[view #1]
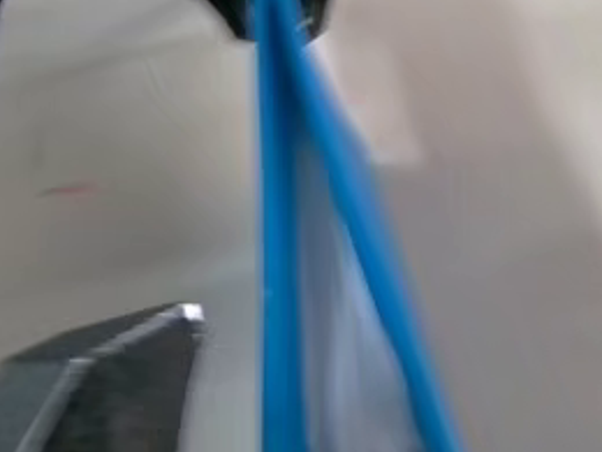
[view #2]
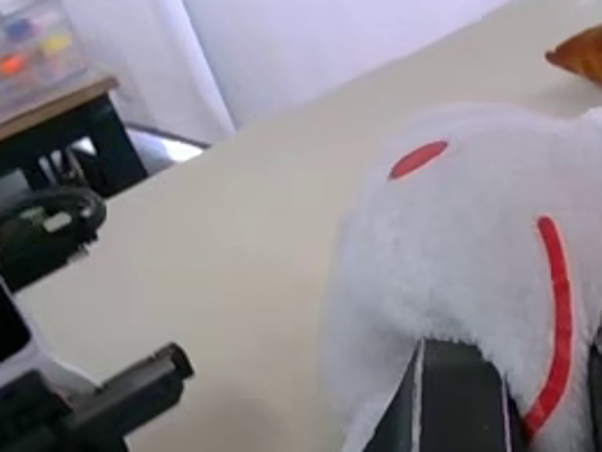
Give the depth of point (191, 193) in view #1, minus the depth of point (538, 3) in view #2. -64.8 centimeters.
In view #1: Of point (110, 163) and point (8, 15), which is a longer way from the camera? Point (8, 15).
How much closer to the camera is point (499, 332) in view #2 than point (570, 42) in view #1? 20.7 centimeters.
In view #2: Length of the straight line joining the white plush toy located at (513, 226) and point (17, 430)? 25.5 centimeters.
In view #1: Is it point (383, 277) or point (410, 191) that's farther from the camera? Point (410, 191).
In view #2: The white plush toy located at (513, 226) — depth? 8.7 centimeters.
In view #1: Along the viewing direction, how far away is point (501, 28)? 30.2 centimeters.
